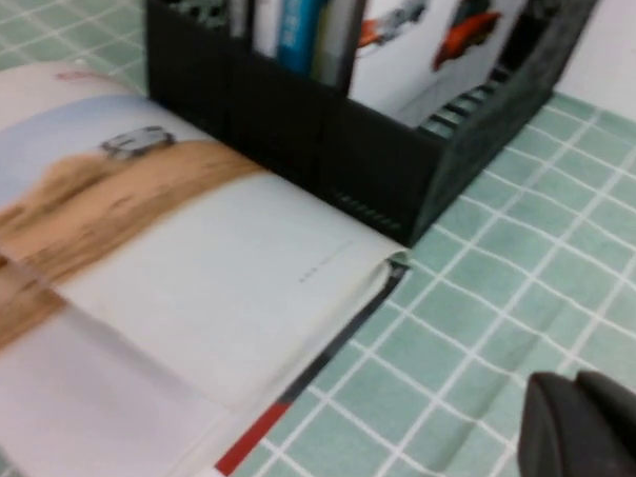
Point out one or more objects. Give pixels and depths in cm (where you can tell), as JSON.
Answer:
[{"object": "green checked cloth", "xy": [477, 330], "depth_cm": 38.8}, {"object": "black holder", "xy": [383, 170], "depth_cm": 38.2}, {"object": "book", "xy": [140, 266]}]

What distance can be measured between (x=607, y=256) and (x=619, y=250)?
0.51 inches

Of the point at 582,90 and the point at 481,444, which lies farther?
the point at 582,90

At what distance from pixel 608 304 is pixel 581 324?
28 millimetres

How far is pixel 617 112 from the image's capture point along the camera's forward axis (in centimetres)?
55.5

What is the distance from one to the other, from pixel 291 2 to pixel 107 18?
0.28 metres

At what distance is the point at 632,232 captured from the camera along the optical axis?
18.16 inches

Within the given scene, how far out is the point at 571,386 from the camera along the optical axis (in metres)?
0.11

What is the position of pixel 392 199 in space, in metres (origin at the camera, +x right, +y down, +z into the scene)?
(0.046, -0.024, 0.391)

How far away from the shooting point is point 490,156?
48.1cm

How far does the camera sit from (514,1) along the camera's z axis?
50.3cm

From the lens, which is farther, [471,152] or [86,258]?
[471,152]

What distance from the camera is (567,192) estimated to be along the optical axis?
0.48 m

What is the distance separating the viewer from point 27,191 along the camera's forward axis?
1.043 feet

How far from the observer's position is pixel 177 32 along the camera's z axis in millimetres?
414

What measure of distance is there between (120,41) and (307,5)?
0.25m

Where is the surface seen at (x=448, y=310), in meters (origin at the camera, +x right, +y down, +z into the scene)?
(0.081, 0.045, 0.396)

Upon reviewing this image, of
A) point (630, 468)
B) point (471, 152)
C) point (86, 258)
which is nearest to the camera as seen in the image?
point (630, 468)
